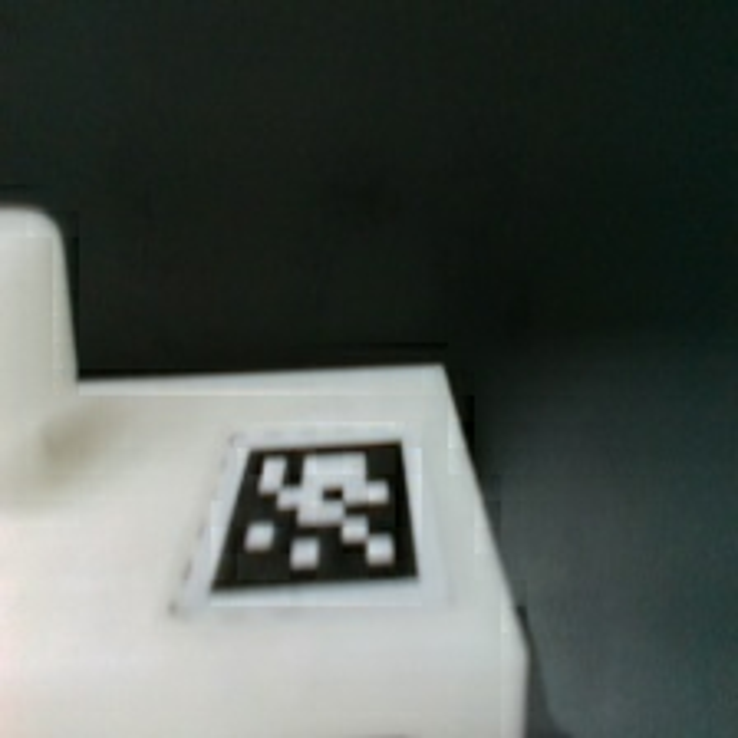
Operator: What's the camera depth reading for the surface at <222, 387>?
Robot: roughly 0.085 m
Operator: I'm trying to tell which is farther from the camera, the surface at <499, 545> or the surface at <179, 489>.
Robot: the surface at <499, 545>
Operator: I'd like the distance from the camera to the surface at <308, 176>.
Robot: roughly 0.084 m
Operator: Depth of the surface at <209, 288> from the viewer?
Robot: roughly 0.086 m
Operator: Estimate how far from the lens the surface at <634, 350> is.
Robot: roughly 0.089 m
